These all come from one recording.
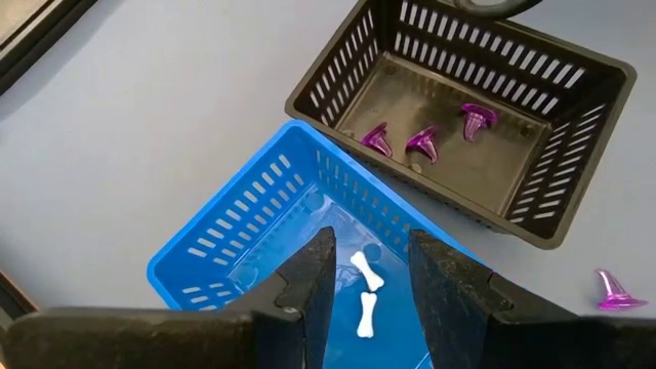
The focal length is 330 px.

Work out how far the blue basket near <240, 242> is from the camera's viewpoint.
20.6 cm
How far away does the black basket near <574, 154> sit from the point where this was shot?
17.2 cm
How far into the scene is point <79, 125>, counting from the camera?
26.5 cm
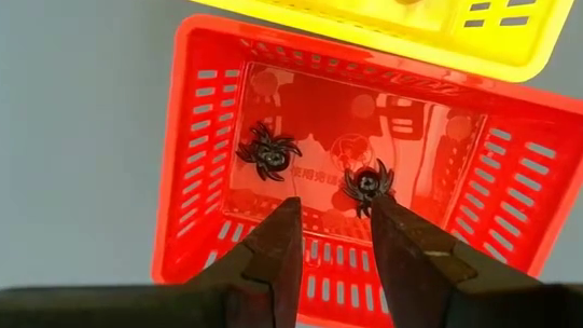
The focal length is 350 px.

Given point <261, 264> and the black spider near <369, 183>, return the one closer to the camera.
point <261, 264>
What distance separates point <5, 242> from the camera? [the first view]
24.2 cm
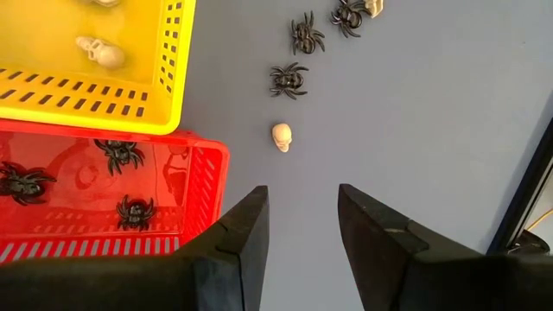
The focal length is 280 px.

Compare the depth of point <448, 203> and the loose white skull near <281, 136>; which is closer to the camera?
the loose white skull near <281, 136>
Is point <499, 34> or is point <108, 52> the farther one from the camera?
point <499, 34>
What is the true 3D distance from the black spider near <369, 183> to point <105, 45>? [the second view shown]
15.7 cm
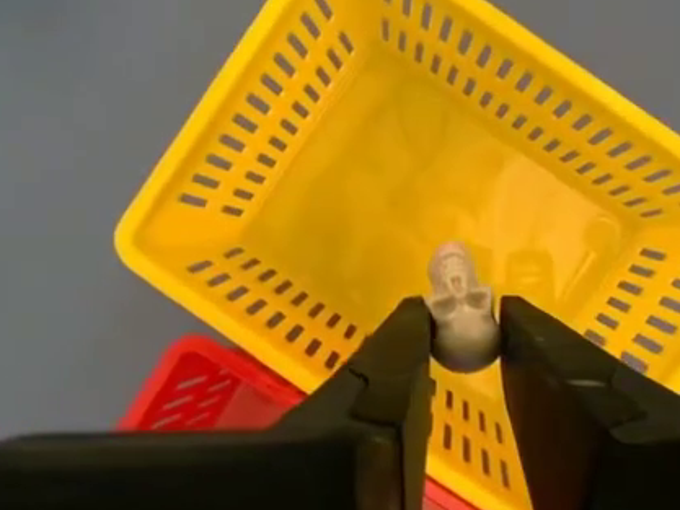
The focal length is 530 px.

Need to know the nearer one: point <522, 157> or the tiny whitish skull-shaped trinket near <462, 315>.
the tiny whitish skull-shaped trinket near <462, 315>
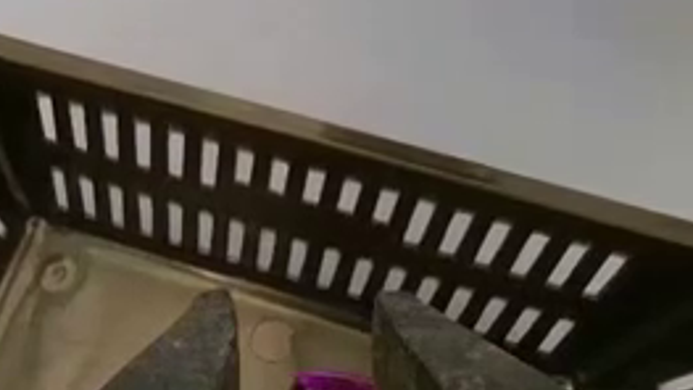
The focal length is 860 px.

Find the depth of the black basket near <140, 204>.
17.7 cm
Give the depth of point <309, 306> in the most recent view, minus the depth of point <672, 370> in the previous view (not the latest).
5.6 cm
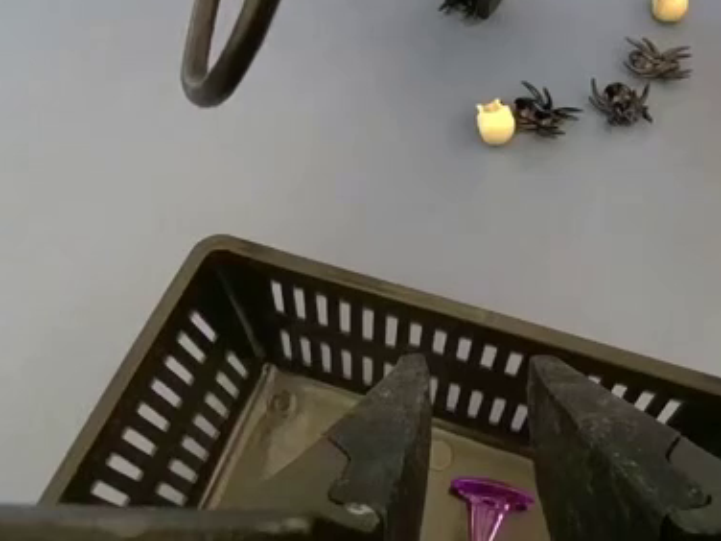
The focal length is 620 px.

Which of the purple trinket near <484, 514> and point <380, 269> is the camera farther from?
point <380, 269>
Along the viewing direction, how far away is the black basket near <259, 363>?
20.1 cm
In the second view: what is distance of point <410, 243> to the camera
7.4 cm
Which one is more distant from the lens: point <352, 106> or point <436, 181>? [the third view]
point <436, 181>
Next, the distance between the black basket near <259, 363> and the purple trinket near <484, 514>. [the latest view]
8.3 cm
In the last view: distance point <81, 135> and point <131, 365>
15.7 cm
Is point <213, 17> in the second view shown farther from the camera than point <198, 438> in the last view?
no
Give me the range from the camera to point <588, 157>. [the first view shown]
15.9 cm
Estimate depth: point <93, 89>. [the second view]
19.2 cm
